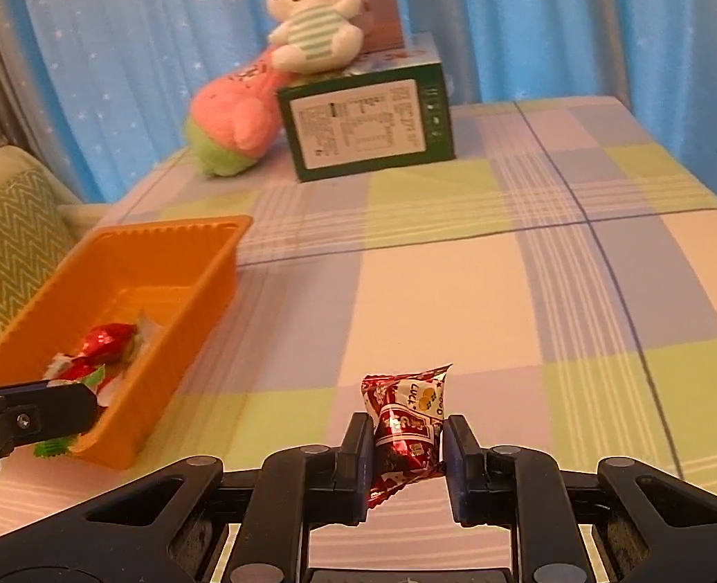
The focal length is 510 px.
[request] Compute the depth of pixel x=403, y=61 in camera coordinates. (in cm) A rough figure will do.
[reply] 59 cm
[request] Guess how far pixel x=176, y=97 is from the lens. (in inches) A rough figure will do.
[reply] 45 in
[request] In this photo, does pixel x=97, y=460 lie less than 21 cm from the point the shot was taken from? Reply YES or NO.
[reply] NO
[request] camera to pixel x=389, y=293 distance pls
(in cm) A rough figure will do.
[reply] 44 cm
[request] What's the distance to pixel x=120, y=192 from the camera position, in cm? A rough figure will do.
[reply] 144 cm
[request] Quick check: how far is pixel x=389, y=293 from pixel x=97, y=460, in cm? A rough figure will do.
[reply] 27 cm
